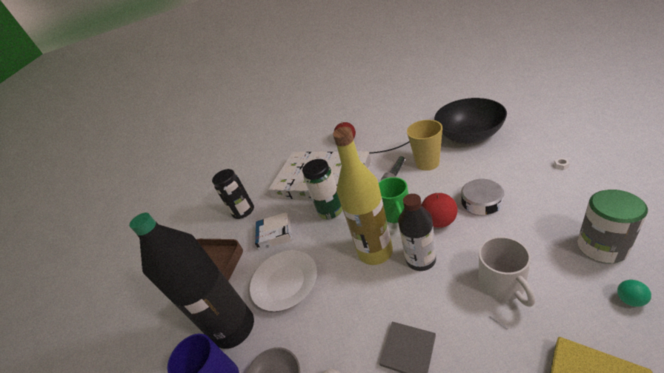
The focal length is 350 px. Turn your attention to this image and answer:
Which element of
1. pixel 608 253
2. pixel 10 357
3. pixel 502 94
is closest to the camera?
pixel 608 253

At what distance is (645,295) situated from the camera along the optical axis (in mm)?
514

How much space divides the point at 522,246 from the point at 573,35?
3.427 feet

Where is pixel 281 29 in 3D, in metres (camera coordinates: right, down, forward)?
(-0.325, -1.024, 2.278)

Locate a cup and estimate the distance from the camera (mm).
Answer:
[427,146], 830 mm

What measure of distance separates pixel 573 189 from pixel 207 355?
2.589 feet

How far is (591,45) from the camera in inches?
45.08

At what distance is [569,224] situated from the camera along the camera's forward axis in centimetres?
67.2

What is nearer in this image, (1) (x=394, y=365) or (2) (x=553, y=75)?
(1) (x=394, y=365)

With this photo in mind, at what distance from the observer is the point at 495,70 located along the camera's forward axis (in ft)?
3.876

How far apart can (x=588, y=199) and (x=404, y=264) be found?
0.393m

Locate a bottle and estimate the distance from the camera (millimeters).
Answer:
(417, 234), 609 millimeters

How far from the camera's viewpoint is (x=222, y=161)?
46.78 inches

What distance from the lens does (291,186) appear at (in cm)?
92.9

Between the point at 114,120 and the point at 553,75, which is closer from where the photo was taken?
the point at 553,75

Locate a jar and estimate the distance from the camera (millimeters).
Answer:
(322, 188), 779 millimeters

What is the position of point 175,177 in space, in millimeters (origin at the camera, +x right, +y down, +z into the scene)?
(-533, -32, 1191)

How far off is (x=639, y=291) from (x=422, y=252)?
1.032 feet

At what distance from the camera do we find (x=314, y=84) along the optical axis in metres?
1.476

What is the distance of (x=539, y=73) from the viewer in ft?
3.601
